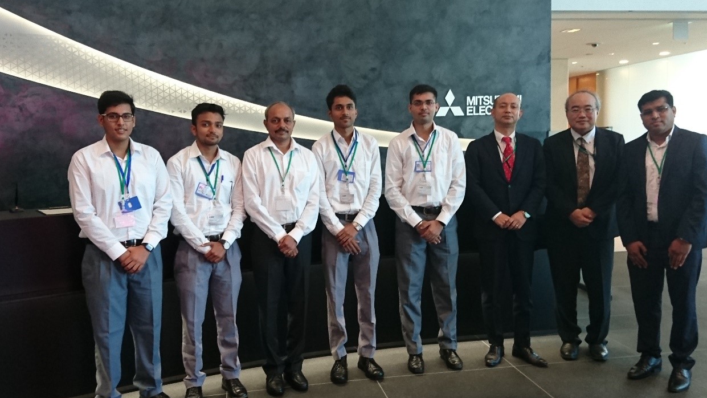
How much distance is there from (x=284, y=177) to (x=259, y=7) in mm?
1882

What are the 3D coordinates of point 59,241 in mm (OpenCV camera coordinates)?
(-1768, 255, 3254)

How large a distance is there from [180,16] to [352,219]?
2233mm

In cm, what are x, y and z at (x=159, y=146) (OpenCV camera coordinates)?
(-159, -43, 444)

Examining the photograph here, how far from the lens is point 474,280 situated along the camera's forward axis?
448cm

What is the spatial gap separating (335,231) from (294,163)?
52 cm

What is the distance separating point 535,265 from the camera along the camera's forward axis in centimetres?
459

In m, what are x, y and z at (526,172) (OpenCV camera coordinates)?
(1.21, -0.19, 3.80)

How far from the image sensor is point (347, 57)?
4791 millimetres

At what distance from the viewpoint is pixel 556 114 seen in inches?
530

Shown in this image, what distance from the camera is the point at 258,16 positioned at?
179 inches

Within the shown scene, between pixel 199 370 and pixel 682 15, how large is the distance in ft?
23.0

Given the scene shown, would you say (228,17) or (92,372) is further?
(228,17)

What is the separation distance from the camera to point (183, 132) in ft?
14.8

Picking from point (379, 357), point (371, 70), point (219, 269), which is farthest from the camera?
point (371, 70)

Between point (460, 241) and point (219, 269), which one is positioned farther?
point (460, 241)

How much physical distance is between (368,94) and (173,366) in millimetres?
2768

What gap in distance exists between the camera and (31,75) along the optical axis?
13.4ft

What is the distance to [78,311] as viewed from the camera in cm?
337

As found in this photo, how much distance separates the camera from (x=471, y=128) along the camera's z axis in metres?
5.19

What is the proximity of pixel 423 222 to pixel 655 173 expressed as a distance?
150 centimetres

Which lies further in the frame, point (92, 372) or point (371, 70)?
point (371, 70)

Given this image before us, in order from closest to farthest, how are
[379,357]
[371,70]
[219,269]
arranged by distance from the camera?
[219,269] → [379,357] → [371,70]
